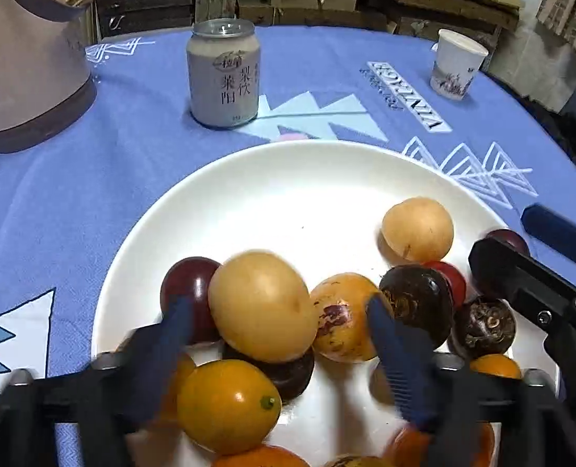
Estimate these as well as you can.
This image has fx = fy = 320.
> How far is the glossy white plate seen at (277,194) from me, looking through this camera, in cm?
Roughly 20.9 centimeters
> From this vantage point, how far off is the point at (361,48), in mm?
Roughly 437 millimeters
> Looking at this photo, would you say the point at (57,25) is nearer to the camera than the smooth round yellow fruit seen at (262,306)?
Nope
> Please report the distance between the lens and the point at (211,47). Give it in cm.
Roughly 21.7 centimeters
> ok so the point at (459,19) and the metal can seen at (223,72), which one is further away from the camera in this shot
The point at (459,19)
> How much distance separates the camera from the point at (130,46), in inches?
Roughly 14.9 inches
